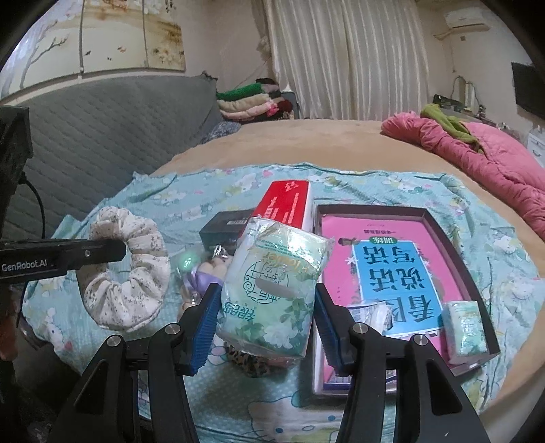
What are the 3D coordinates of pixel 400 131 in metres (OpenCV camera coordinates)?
(0.681, -0.528, 0.835)

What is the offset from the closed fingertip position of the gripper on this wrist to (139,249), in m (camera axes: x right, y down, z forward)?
(-0.105, -0.024, 0.017)

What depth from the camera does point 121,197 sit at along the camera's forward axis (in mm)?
590

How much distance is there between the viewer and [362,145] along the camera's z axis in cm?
79.3

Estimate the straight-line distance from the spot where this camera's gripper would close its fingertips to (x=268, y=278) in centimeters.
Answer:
2.4

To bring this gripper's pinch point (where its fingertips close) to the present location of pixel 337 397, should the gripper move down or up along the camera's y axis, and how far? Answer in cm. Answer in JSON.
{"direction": "down", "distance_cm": 10.0}

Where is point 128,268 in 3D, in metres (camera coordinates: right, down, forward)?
(-0.250, 0.063, 0.313)

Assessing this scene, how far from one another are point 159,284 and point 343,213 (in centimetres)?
31.4

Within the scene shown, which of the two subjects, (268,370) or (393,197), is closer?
(268,370)

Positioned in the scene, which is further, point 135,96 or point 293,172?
point 135,96

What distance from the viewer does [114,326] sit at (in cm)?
11.0

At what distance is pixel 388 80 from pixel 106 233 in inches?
126.33

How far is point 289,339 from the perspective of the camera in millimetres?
94

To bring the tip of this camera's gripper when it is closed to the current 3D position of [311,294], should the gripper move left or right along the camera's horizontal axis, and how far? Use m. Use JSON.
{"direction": "right", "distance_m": 0.021}

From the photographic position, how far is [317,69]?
201.1 centimetres

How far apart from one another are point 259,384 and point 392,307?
172 millimetres

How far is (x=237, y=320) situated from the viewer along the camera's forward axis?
102 mm

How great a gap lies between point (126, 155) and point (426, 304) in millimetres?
1056

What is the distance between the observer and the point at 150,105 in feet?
2.778

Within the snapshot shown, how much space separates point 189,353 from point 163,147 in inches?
45.53

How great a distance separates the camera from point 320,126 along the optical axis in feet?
4.070

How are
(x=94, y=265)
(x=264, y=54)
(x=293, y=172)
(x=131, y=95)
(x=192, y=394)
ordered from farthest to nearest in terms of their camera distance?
(x=264, y=54), (x=131, y=95), (x=293, y=172), (x=192, y=394), (x=94, y=265)

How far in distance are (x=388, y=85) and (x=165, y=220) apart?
3.081 meters

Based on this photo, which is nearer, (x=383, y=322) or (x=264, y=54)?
(x=383, y=322)

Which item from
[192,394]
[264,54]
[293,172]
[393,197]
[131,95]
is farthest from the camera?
[264,54]

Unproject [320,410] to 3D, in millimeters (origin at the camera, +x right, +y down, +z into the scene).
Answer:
(46, 158, 135)

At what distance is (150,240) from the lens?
0.153 meters
